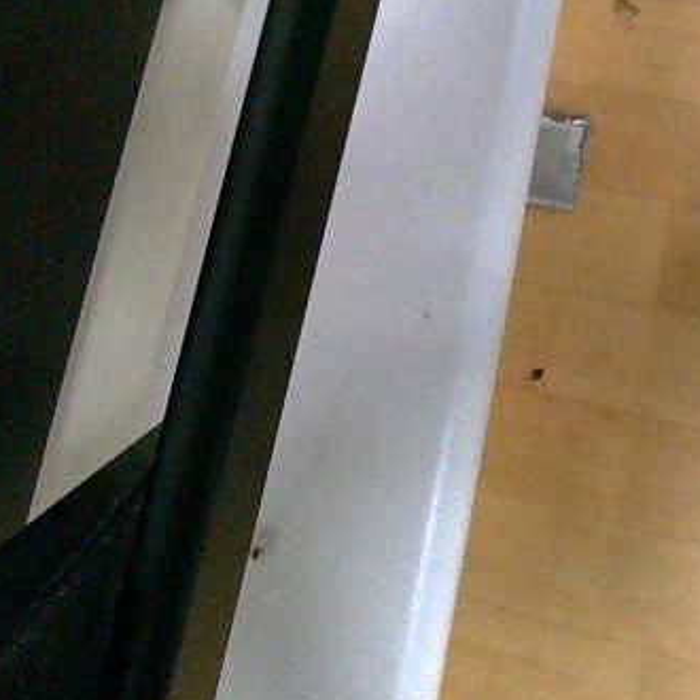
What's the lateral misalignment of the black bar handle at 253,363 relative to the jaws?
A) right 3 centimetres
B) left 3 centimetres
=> B)
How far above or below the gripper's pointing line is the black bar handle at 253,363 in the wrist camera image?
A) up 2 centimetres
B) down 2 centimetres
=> A)
